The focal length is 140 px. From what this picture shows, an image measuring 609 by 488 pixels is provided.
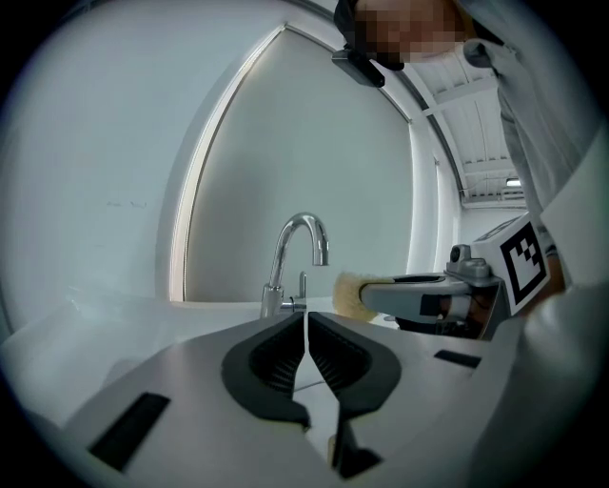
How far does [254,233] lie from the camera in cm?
46.2

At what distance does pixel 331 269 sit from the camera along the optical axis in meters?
0.634

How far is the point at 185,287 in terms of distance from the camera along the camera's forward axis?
0.351m

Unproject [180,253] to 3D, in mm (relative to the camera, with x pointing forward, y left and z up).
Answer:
(334, 357, -26)

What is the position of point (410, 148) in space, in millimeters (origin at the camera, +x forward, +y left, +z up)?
(1126, -1102, 999)

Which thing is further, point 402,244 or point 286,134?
point 402,244

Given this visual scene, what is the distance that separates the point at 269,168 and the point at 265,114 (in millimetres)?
243

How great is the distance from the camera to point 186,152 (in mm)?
271

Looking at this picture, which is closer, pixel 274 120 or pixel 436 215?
pixel 274 120

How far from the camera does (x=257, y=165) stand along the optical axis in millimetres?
451

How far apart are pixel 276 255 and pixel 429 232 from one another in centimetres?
139.5

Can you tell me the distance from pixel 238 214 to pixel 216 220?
7.1cm

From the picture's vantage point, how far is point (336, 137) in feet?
2.033

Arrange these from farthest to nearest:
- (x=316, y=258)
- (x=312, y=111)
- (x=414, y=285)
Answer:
(x=312, y=111), (x=316, y=258), (x=414, y=285)

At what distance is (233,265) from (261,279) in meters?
0.106

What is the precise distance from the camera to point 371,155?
0.764 meters

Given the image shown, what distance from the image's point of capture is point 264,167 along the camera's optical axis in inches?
18.22

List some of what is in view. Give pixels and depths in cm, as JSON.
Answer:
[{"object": "scrubber", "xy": [348, 294], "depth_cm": 15.6}, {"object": "faucet", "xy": [279, 256], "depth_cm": 28.1}]
